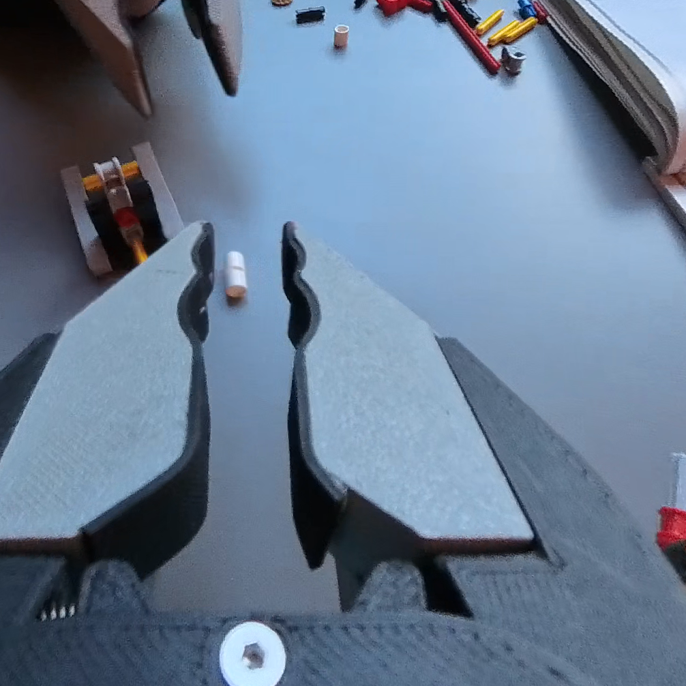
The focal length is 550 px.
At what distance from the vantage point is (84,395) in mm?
78

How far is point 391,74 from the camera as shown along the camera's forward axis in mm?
272

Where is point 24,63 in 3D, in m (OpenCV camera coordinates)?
(-0.176, -0.155, 0.262)

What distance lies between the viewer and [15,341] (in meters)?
0.185

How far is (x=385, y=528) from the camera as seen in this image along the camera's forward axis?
70mm

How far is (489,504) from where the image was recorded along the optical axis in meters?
0.075

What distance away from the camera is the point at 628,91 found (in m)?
0.253

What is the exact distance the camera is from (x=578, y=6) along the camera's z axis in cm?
27.9

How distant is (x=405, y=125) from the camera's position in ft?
0.832

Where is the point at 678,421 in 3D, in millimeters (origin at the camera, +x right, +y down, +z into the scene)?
(100, 22, 194)

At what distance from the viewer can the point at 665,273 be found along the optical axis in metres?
0.222

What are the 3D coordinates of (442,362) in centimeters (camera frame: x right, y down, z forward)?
(1.5, 0.2, 9.5)
